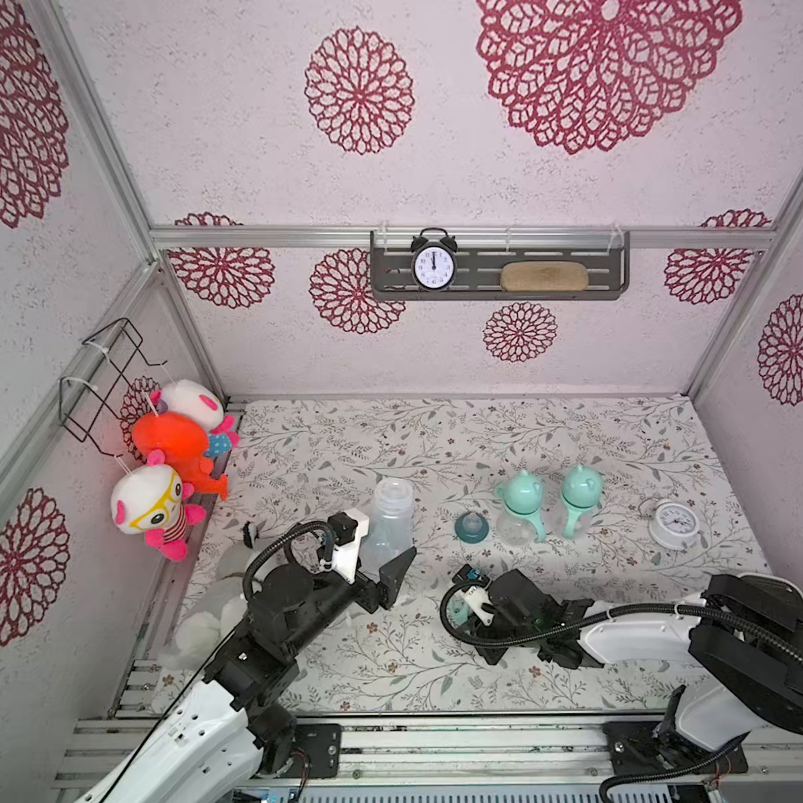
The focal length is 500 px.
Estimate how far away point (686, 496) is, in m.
1.057
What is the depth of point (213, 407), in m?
0.966
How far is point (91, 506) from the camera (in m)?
0.820
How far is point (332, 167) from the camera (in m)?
0.867
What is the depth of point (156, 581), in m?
0.983
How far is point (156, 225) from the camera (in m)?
0.936
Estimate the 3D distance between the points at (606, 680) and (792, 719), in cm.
39.7
